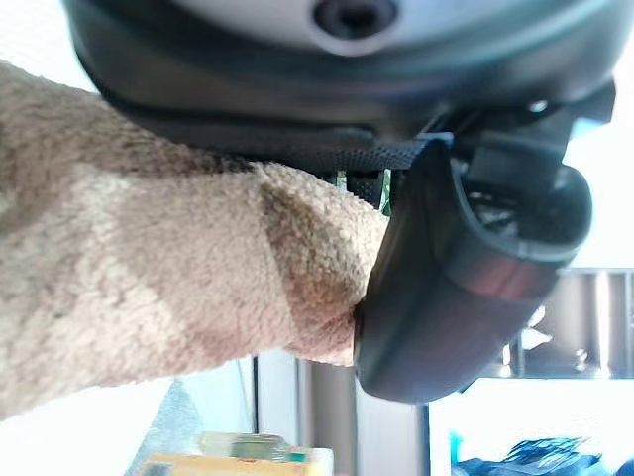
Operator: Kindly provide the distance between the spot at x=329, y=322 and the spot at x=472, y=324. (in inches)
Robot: They're about 1.4 inches apart.
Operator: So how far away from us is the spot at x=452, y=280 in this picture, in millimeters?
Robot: The depth is 54 millimeters.
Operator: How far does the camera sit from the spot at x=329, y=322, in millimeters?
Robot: Looks like 81 millimeters.
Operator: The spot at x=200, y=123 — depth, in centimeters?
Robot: Depth: 5.8 centimeters.
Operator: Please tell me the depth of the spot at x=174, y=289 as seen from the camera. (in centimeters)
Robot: 6.6 centimeters from the camera.
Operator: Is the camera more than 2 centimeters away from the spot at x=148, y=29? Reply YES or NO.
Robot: YES.
